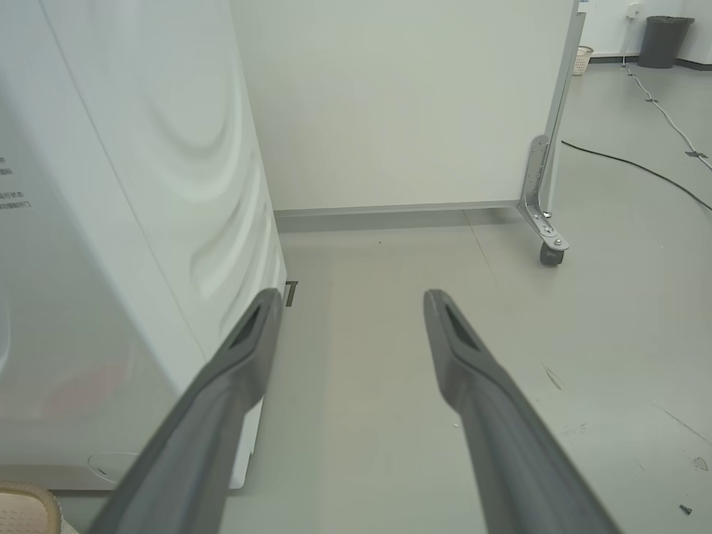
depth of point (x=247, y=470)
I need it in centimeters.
48.6 centimeters
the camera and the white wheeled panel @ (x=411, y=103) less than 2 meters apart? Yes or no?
yes
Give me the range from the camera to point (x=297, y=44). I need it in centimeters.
72.5 centimeters
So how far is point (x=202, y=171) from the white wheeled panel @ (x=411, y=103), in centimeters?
53.8 centimeters
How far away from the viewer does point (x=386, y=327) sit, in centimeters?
70.7 centimeters
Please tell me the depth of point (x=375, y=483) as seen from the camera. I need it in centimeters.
46.9 centimeters
